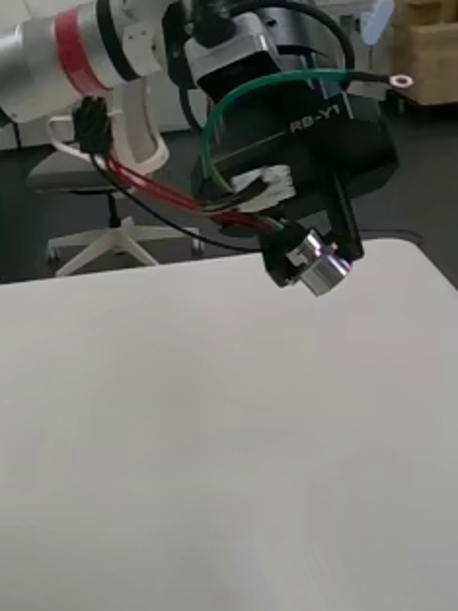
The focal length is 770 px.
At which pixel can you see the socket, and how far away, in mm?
(320, 257), 462 mm

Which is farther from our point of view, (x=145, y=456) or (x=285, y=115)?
(x=145, y=456)

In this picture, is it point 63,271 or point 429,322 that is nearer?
point 429,322

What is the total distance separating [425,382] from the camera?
859 mm

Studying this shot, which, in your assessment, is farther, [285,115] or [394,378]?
[394,378]

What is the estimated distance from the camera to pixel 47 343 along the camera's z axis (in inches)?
40.94

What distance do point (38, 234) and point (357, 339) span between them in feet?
8.869

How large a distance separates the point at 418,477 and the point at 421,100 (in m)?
4.037

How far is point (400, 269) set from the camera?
114.8 cm

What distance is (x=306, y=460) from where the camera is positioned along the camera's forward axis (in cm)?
75.3

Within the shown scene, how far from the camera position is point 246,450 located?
775mm

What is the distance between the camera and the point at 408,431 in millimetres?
782

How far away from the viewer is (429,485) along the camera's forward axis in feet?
2.303

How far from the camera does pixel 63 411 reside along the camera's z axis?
2.864 feet

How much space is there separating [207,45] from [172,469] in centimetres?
43.8

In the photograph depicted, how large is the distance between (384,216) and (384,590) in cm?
287.9

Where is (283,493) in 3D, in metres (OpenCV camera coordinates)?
(0.050, 0.173, 0.711)

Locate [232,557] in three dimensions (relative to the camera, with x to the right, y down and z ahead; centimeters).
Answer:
(0.3, 21.1, 64.4)
